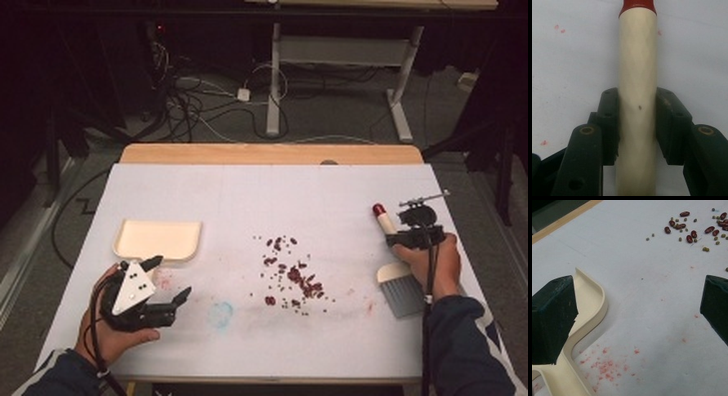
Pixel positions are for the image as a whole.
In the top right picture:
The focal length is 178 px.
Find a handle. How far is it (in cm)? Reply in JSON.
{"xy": [636, 61], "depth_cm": 8.9}
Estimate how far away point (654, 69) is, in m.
0.09
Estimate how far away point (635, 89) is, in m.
0.09
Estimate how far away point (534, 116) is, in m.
0.12
